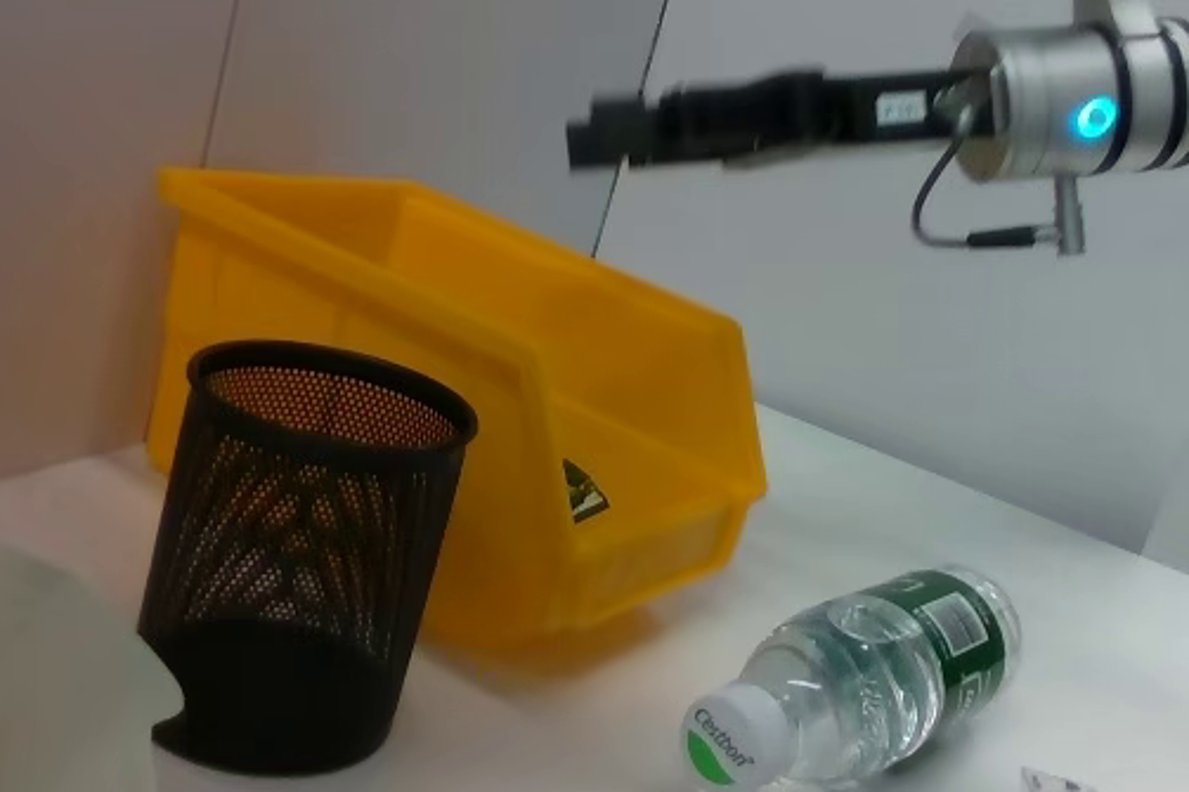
Relative to the yellow bin seen at [592, 372], how far left/right, up/down and forward/back is the bottle seen at [880, 667], using the camera's directions? Report lengths in centimeters. A rough figure will do.
Right: 11 centimetres / down: 10 centimetres / back: 13 centimetres.
Does the bottle exceed the width that fits between gripper fingers opened to 10 centimetres?
No.
